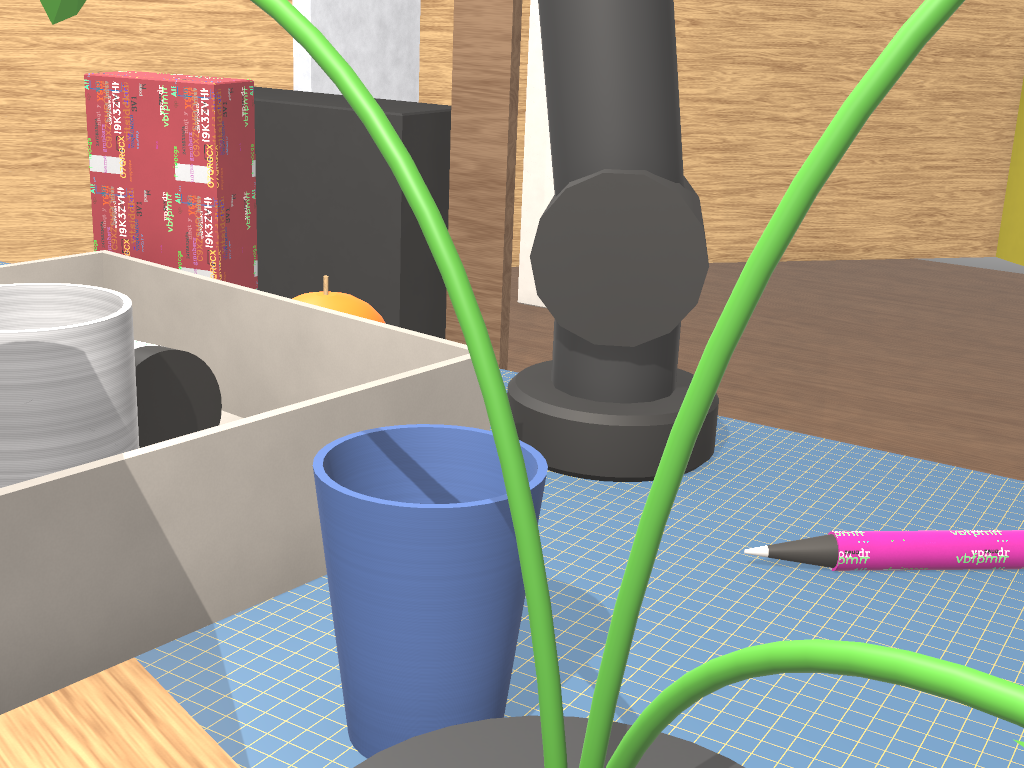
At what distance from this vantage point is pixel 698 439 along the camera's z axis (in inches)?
25.26

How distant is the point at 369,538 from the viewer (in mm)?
363

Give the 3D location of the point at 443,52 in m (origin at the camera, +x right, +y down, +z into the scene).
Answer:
(-0.212, -1.028, 3.934)

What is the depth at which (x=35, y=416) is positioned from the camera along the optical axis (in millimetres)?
454

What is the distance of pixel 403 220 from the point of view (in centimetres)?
244.6

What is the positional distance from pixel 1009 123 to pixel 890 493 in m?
4.36

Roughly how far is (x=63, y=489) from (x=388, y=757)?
0.21 m

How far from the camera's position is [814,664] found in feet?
0.50

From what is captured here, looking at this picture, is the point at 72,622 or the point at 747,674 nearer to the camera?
the point at 747,674

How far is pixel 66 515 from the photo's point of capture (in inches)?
16.37

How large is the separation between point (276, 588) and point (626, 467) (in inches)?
7.87

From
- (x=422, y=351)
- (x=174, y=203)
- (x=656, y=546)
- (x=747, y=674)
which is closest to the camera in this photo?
(x=747, y=674)

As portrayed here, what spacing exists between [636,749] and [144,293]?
593 millimetres

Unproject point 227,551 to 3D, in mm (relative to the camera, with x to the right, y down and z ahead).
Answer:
(-106, 63, 475)

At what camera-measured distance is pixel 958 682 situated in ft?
0.43

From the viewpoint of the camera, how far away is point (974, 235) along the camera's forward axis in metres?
4.66

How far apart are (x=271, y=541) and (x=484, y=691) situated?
0.451ft

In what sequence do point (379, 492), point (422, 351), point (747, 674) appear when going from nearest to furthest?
point (747, 674) < point (379, 492) < point (422, 351)

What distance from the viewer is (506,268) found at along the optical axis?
2.49m

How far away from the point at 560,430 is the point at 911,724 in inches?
9.70

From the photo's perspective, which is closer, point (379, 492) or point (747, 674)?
point (747, 674)

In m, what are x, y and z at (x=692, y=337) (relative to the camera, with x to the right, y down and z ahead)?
(0.487, -0.125, 3.422)
